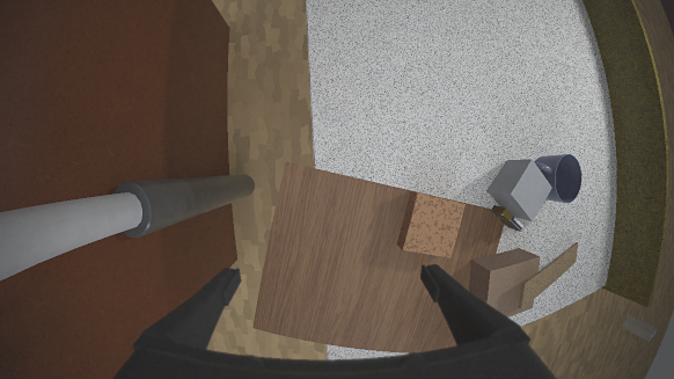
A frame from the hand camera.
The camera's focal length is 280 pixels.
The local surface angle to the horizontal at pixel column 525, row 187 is 0 deg.
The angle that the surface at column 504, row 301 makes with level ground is 0 deg.
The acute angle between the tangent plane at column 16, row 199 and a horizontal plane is 90 deg.
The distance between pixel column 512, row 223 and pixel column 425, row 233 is 15.0 cm.
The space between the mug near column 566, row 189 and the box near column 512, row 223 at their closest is 6.8 cm.
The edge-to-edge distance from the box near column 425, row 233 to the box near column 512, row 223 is 6.8 cm.
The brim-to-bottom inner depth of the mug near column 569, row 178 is 6.1 cm.
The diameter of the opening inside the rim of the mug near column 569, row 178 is 7.6 cm.
